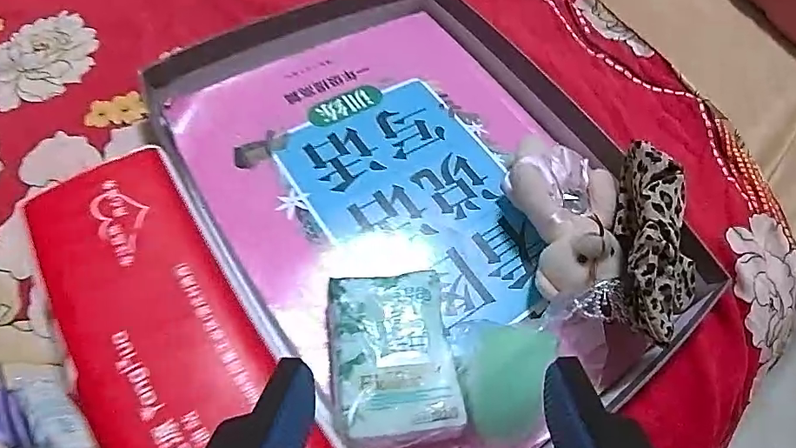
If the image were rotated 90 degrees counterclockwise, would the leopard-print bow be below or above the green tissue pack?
Above.
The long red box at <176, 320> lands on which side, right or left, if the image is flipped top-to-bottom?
Left.
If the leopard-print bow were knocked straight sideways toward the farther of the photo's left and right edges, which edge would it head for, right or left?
Left.
